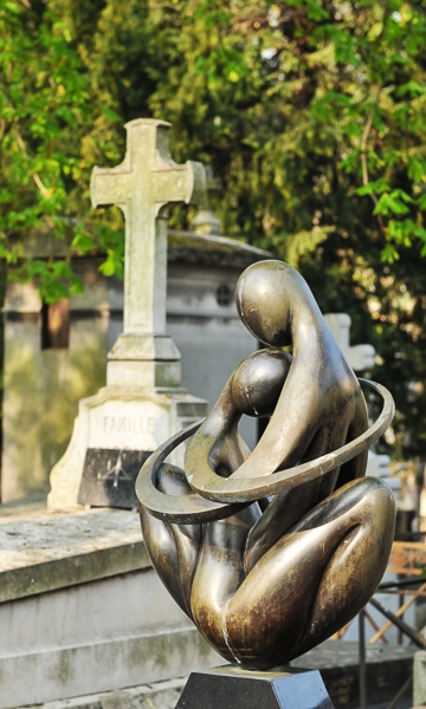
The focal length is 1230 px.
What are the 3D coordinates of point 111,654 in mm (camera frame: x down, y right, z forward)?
(1581, -533, 6480)

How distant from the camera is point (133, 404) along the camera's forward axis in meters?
8.37

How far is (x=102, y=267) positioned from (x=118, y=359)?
1.67 m

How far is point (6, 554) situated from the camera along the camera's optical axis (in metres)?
6.38

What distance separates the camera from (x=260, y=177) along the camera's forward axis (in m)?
14.0

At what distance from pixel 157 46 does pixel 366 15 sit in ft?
8.18

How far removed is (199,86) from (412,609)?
6.15 m

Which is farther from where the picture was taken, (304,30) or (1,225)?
(304,30)

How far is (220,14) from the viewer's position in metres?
11.7

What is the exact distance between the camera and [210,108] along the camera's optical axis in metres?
14.2

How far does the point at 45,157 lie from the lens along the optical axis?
1135cm

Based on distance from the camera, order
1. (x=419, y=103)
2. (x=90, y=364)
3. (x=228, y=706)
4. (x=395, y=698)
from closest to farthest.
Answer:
(x=228, y=706) → (x=395, y=698) → (x=90, y=364) → (x=419, y=103)

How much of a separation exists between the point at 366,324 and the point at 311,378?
9.86 m

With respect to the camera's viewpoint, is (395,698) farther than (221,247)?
No

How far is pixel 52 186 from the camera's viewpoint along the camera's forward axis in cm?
1119

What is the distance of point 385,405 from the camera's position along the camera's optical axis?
450cm

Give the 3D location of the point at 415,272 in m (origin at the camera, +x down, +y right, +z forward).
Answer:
(-0.98, 2.42, 14.70)

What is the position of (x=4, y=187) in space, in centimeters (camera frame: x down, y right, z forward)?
(-181, -226, 1331)

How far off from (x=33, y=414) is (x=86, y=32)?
5.41 m

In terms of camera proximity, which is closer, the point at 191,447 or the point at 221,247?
the point at 191,447

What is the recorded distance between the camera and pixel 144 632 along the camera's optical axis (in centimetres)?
676

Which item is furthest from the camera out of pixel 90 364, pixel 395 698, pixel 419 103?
pixel 419 103

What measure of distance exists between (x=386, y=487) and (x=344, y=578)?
1.15 ft
